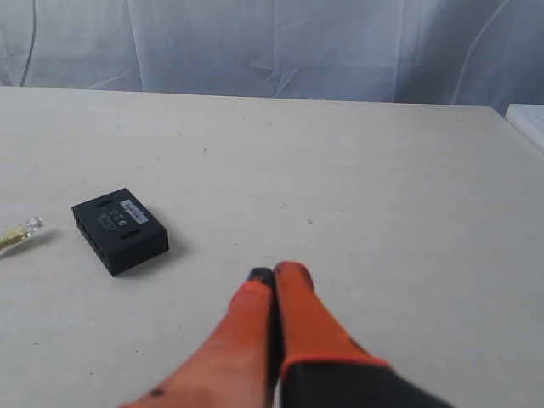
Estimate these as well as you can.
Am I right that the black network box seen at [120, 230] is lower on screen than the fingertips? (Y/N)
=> N.
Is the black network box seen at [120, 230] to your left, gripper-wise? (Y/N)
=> Y
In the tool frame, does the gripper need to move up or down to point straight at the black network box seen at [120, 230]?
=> It's down.
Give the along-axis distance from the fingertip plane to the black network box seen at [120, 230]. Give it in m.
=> It's 0.229 m.
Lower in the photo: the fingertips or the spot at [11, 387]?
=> The spot at [11, 387] is lower in the photo.
